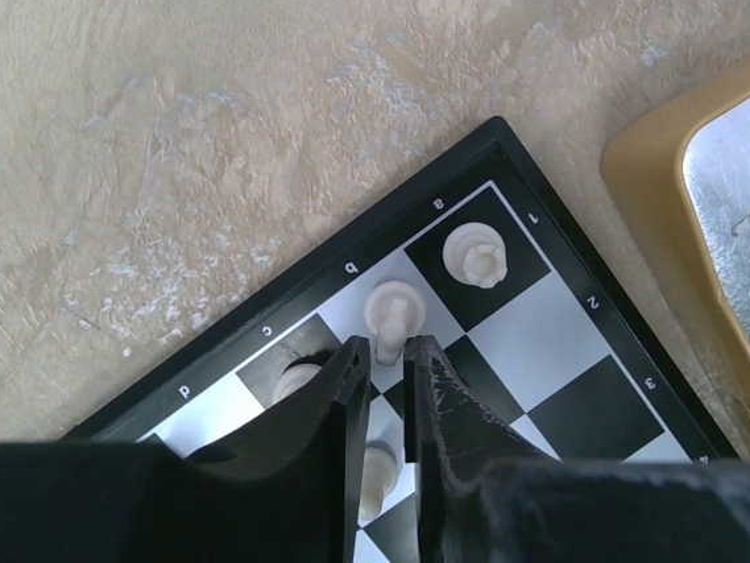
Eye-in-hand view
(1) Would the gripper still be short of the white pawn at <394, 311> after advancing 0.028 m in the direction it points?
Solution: Nope.
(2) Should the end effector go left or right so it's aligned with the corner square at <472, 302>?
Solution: right
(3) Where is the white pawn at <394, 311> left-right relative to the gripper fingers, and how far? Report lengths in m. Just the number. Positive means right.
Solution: -0.001
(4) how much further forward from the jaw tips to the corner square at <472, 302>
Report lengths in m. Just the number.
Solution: 0.021
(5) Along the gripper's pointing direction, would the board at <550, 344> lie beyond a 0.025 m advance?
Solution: Nope.
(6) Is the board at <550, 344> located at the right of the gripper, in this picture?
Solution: Yep.
